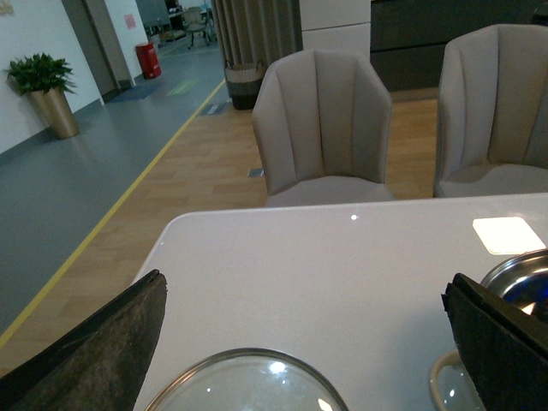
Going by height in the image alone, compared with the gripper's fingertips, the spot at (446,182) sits higher.
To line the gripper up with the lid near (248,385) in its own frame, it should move 1.4 inches left and 11.7 inches down.
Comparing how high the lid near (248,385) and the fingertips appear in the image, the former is lower.
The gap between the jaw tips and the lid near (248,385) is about 13.3 inches.
